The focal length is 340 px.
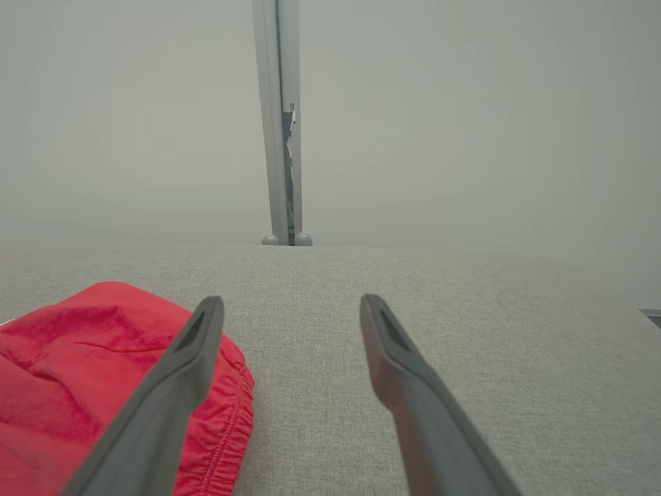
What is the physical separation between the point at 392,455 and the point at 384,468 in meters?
0.010

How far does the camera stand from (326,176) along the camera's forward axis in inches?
27.87

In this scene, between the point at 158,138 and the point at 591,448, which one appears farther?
the point at 158,138

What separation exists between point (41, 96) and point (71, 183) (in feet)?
0.580

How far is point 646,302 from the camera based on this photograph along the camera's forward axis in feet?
2.742

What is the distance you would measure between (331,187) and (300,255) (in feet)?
1.057

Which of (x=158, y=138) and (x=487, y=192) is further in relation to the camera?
(x=487, y=192)

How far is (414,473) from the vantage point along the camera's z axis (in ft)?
0.219

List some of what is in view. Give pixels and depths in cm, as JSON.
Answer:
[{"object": "garment", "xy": [54, 365], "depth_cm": 19.0}]

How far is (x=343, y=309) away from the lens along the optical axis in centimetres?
32.3

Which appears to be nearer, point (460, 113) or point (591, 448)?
point (591, 448)

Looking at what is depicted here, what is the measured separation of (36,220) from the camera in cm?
73.6

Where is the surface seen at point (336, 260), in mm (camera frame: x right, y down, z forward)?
(6, 16, 419)

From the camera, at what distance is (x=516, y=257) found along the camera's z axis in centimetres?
44.5

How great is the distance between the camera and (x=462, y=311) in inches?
13.12

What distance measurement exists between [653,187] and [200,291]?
84.5 centimetres

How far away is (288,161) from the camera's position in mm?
696

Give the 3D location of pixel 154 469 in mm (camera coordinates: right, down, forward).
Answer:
(-31, 40, 54)
